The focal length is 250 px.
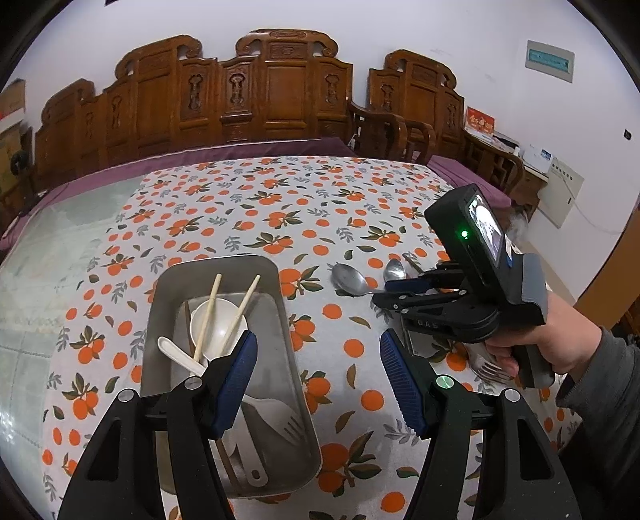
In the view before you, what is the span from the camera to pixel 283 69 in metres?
0.91

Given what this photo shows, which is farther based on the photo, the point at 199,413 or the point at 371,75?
the point at 371,75

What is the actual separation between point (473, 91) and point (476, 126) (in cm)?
27.1

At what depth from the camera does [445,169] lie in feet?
3.37

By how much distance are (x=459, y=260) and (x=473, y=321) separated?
0.148 ft

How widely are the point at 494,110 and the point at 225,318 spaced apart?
2.06m

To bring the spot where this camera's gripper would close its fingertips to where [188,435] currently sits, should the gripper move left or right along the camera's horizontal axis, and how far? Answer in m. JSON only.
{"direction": "left", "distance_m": 0.036}

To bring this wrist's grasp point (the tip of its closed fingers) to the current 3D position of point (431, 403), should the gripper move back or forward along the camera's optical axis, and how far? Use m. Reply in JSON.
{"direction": "back", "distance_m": 0.063}

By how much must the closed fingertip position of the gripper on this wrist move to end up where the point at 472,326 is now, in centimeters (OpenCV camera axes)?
(10.9, 0.4, 1.7)

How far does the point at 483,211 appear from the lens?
0.15 metres

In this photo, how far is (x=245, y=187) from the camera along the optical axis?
457 mm

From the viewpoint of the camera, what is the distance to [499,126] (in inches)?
48.23

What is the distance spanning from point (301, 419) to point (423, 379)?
0.14 m

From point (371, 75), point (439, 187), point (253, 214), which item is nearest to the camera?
point (253, 214)

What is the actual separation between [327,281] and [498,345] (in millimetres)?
201

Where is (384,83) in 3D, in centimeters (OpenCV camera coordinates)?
(36.2, -105.1, 103.6)

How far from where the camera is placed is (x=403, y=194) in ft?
1.66

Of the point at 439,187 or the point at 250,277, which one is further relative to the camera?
the point at 439,187

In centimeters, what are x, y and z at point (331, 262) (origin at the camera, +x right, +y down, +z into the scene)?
(1.6, -1.3, 32.2)

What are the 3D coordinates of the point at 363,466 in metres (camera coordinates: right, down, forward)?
(0.036, 0.158, 0.152)

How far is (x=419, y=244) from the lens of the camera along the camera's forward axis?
374mm

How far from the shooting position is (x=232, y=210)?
38.9 cm

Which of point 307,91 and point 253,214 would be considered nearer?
point 253,214

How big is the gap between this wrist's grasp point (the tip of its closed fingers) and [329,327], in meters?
0.12

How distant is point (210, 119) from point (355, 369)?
1.26 m

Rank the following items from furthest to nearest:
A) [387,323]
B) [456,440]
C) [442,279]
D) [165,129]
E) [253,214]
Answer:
[165,129] → [253,214] → [387,323] → [442,279] → [456,440]

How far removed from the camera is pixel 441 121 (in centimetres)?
119.3
